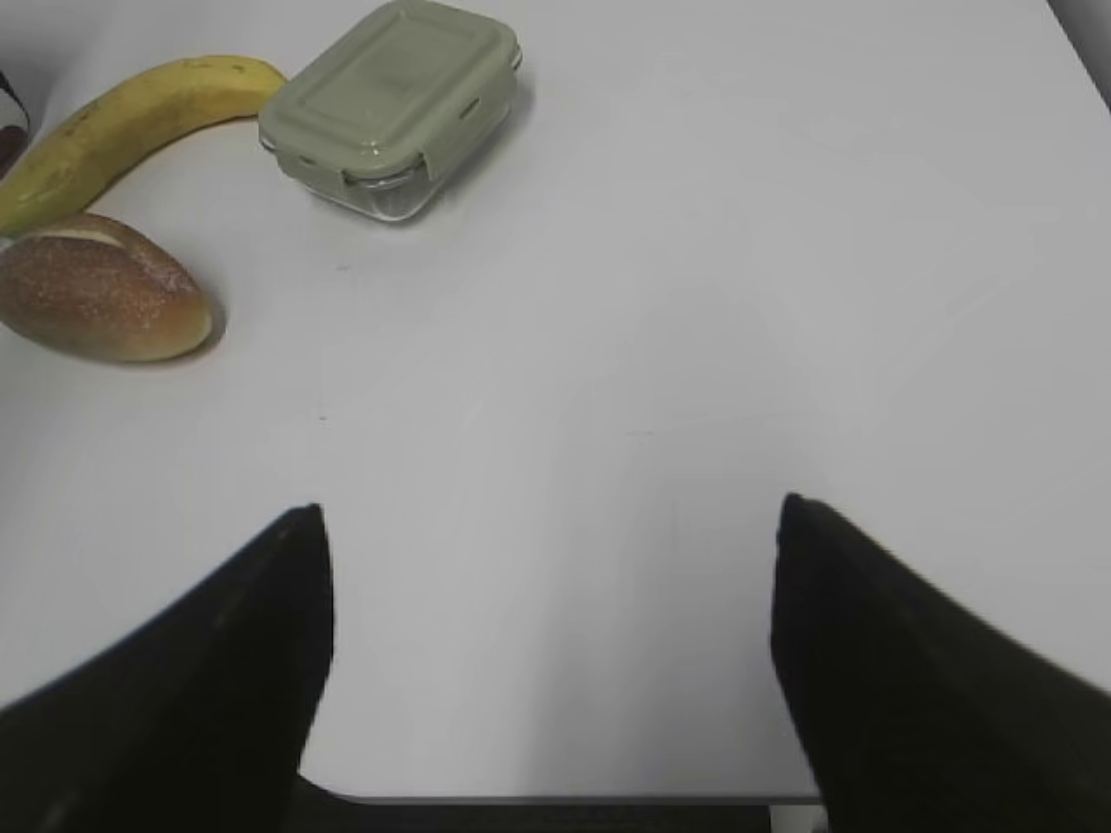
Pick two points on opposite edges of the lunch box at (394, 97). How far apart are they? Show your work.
Physical size ~ 10.4 cm
Endpoints: (334, 44), (465, 161)
Size in the image = sqrt((465 - 334)**2 + (161 - 44)**2) = 176 px
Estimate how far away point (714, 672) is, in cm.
32.9
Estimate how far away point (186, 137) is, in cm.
54.3
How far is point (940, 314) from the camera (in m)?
0.418
